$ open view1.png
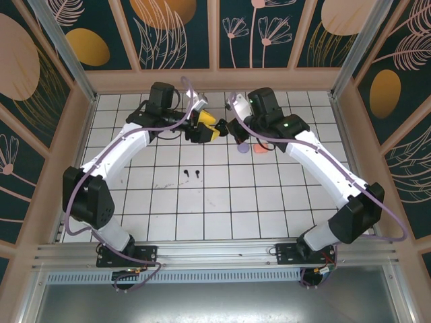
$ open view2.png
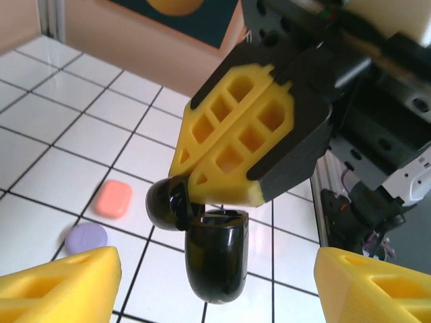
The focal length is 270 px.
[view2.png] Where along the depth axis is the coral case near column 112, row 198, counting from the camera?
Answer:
About 38.3 centimetres
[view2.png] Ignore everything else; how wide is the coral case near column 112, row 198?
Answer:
About 4.3 centimetres
